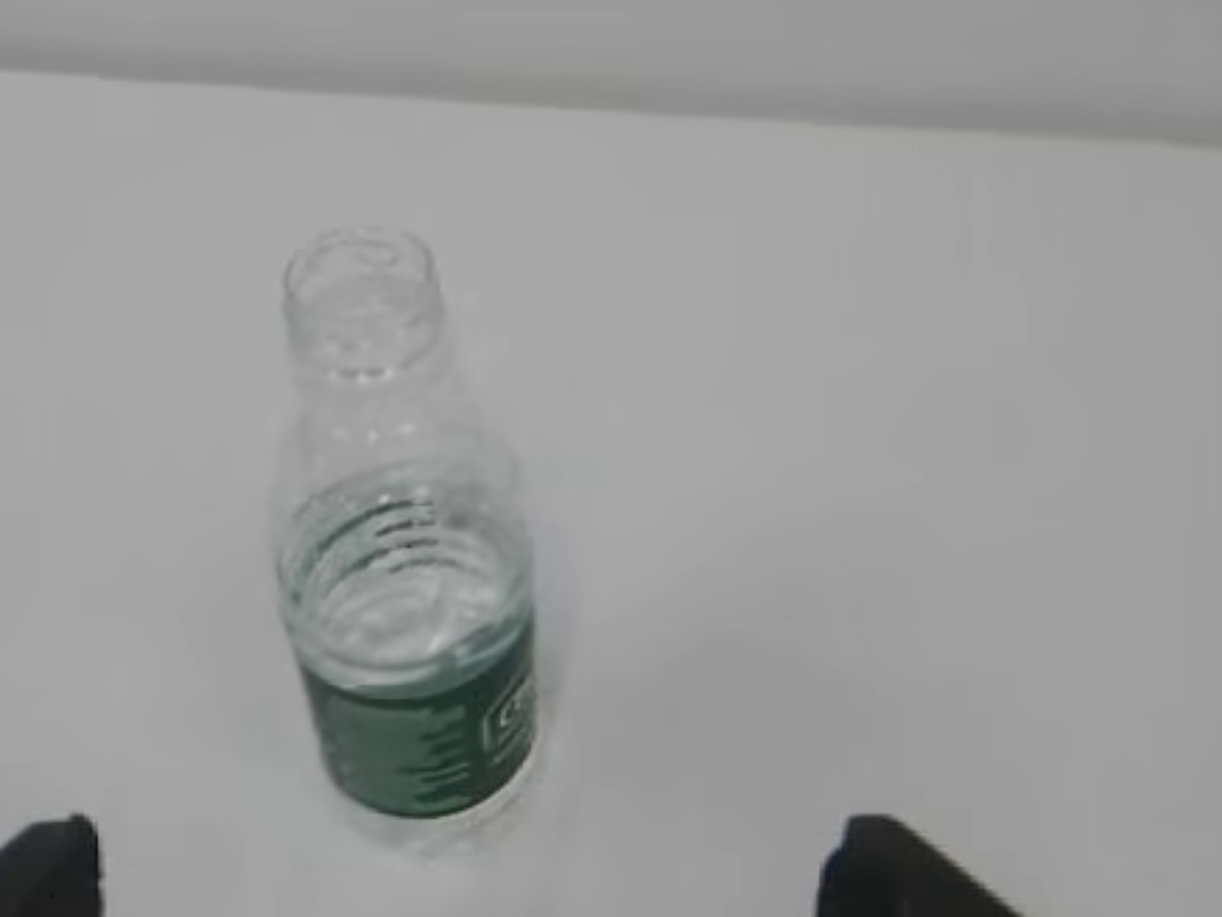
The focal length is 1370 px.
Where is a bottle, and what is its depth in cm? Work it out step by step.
Pixel: (404, 538)
Edges: (275, 550), (525, 529)
Size in pixels = sqrt((525 - 275)^2 + (550 - 529)^2) = 251 px
Physical size ≈ 5.6 cm
Depth = focal length * physical size / size in pixels = 1370 * 5.6 / 251 = 30.6 cm
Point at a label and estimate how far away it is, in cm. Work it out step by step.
Pixel: (420, 756)
Edges: (322, 753), (536, 708)
Size in pixels = sqrt((536 - 322)^2 + (753 - 708)^2) = 219 px
Physical size ≈ 5.5 cm
Depth = focal length * physical size / size in pixels = 1370 * 5.5 / 219 = 34.4 cm
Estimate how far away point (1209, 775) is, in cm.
36.8
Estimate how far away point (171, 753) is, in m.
0.396
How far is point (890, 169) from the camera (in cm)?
55.1
